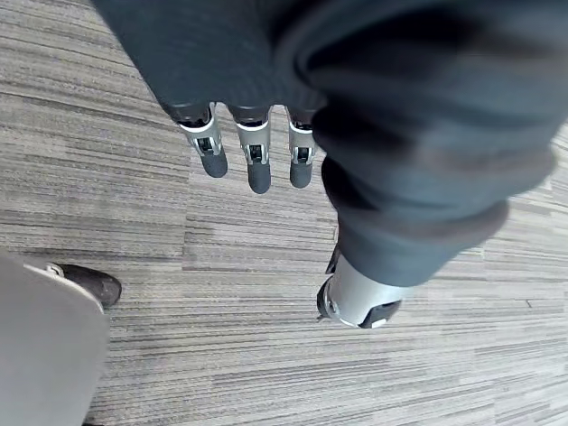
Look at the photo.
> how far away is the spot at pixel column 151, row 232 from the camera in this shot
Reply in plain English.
The spot at pixel column 151, row 232 has a depth from the camera of 21.4 in.
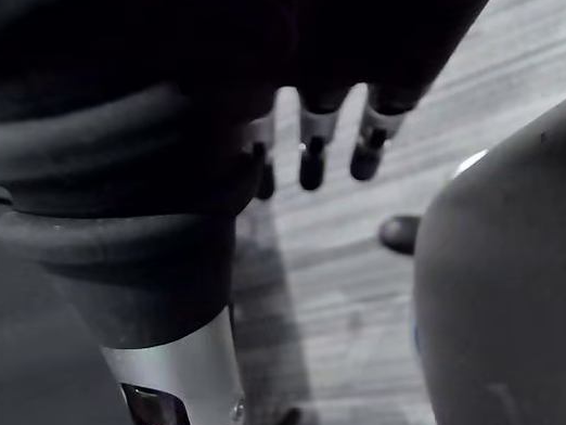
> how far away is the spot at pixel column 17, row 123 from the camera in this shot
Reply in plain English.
The spot at pixel column 17, row 123 has a depth from the camera of 1.7 in.
